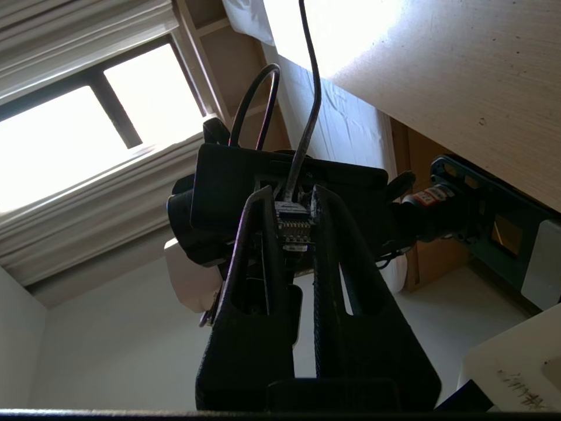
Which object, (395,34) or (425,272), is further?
(425,272)

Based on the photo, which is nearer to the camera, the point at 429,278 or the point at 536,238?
the point at 536,238

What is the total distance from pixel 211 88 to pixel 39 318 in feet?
5.955

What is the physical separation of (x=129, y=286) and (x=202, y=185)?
8.139ft

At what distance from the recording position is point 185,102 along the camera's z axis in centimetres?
231.7

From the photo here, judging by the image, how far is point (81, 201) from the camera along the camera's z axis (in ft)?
7.176

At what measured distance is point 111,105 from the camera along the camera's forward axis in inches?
85.24

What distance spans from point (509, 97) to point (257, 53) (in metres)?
2.044

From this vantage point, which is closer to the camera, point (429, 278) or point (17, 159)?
point (429, 278)

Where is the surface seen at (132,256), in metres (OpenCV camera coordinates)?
(-0.999, 0.313, 2.489)

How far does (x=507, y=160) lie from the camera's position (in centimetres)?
44.9

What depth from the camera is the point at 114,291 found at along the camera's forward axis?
2436 mm

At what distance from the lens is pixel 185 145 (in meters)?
2.273

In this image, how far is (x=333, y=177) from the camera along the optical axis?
21.1 cm

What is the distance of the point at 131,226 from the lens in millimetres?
2377

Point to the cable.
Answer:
(317, 88)

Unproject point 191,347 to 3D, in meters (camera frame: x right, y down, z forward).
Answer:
(-0.500, 0.760, 2.068)

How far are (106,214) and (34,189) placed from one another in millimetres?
452
